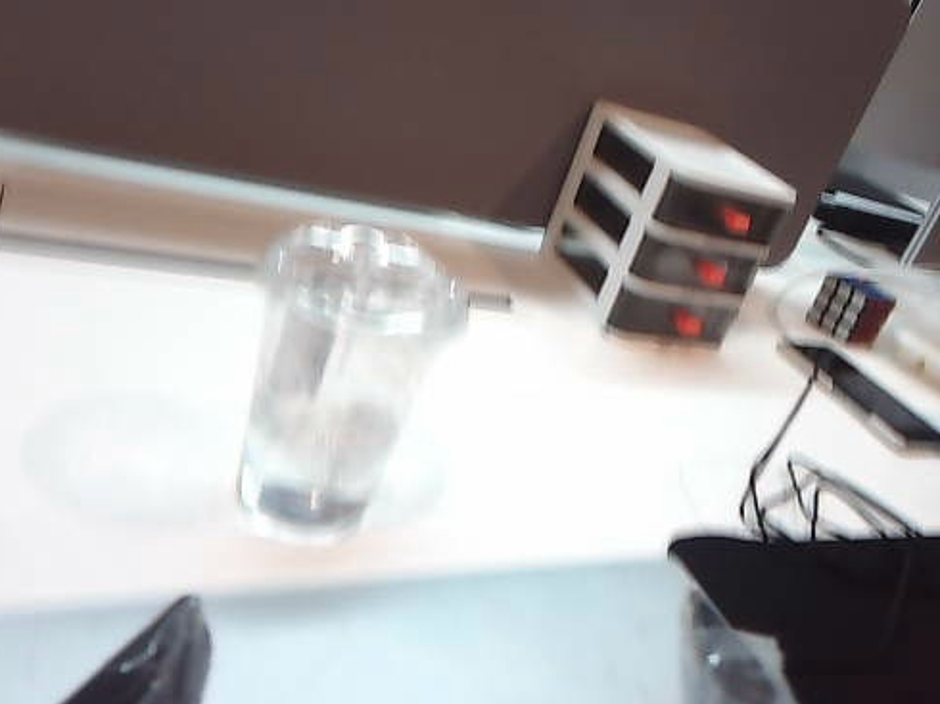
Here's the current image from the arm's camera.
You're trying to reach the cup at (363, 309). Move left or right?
Left
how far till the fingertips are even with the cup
246mm
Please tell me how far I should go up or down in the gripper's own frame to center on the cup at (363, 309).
108mm down
